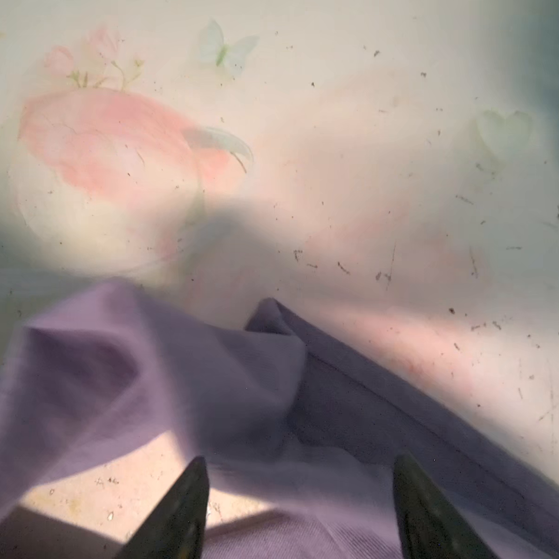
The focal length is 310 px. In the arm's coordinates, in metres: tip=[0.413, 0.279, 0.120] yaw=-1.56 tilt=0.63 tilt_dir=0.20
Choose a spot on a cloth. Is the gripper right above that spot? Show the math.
Cloth: at (300, 420)
Going straight down, the gripper lands at: (315, 403)
Gap right in the image: about -0.009 m
Gap up in the image: about -0.009 m
Image right, in the arm's axes = (cos(yaw), sin(yaw)) = (cos(-1.56), sin(-1.56)) = (0.011, -1.000)
Image up, in the arm's axes = (-sin(yaw), cos(yaw)) = (1.000, 0.011)
Move = gap right * image right + gap up * image up = -0.009 * (0.011, -1.000) + (-0.009) * (1.000, 0.011) = (-0.009, 0.009) m
Target = tip + move = (0.413, 0.279) + (-0.009, 0.009) = (0.404, 0.288) m
Distance to move = sqrt((-0.009)^2 + 0.009^2) = 0.013 m
Lined up (within 0.02 m)? 0.013 < 0.02, so yes
